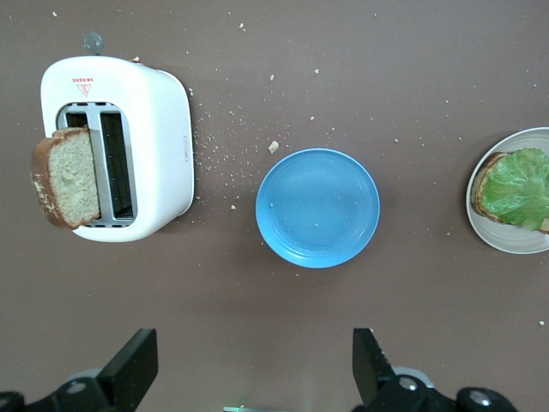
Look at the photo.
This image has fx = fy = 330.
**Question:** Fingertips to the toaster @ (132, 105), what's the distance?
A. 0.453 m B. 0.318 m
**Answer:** B.

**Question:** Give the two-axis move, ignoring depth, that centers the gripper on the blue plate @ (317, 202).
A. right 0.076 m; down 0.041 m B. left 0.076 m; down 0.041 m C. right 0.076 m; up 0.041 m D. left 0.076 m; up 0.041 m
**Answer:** C.

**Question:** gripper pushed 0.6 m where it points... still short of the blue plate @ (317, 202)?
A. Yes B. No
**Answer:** B.

